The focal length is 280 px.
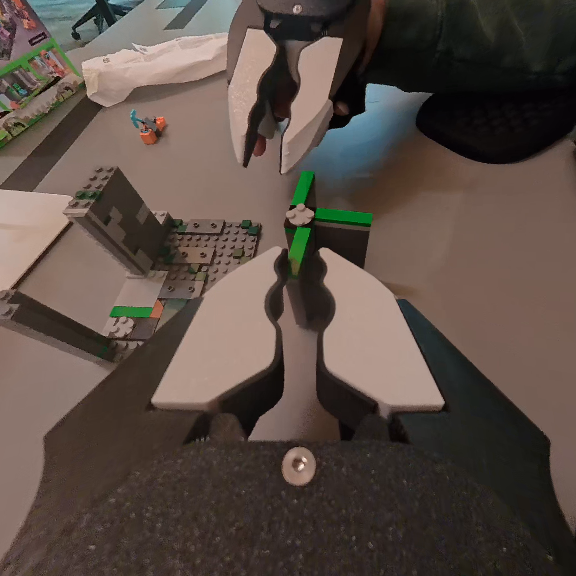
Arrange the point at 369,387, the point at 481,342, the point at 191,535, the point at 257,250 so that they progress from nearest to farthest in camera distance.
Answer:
the point at 191,535 → the point at 369,387 → the point at 481,342 → the point at 257,250

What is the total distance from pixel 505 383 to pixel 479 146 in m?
0.22

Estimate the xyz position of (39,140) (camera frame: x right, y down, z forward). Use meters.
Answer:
(-0.322, -0.195, 0.379)

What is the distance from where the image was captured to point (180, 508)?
47 millimetres

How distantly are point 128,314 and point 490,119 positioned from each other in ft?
1.22

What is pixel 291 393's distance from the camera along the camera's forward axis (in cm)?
17.9

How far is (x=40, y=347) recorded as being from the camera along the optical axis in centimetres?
21.9

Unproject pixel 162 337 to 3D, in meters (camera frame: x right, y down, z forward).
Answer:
(-0.034, 0.013, 0.082)

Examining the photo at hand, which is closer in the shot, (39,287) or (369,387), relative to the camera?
(369,387)

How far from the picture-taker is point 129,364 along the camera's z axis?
0.07 meters

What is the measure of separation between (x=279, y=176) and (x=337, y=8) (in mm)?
138

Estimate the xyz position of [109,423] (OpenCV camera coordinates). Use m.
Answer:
(-0.036, 0.027, 0.062)

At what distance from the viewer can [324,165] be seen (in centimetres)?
28.4

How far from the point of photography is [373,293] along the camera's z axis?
3.78 inches

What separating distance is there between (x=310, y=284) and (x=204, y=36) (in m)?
0.57

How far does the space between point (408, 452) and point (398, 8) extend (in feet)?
1.05

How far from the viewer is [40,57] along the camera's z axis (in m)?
0.40

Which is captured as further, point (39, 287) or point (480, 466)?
point (39, 287)

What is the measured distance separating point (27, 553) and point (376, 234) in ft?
0.76

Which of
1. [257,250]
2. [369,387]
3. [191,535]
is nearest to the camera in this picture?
[191,535]

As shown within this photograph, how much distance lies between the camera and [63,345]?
17.3 cm

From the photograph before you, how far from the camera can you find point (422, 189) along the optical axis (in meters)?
0.25

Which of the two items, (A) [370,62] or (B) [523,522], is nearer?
(B) [523,522]
